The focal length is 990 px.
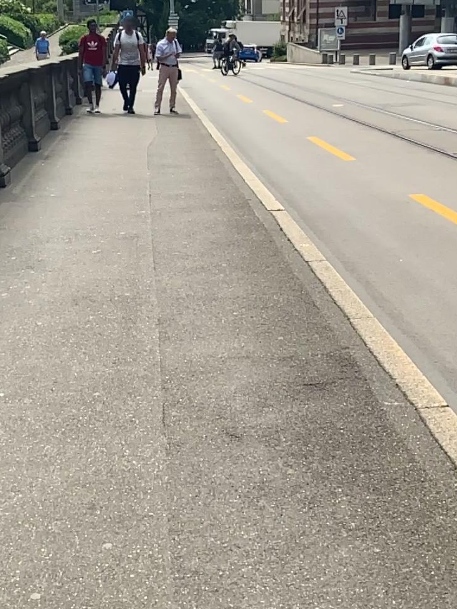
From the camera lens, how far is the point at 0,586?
104 inches

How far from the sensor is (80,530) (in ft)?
9.66

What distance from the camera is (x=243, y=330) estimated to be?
485cm

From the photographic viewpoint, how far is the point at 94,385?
4.10 metres

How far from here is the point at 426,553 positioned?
2.88 meters

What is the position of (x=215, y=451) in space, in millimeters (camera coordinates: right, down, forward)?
(-46, 519, 3531)

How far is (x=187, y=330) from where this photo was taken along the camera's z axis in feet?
15.8

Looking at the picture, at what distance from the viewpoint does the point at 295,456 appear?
11.5 feet

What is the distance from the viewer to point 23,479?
10.7ft

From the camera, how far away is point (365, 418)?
3862mm
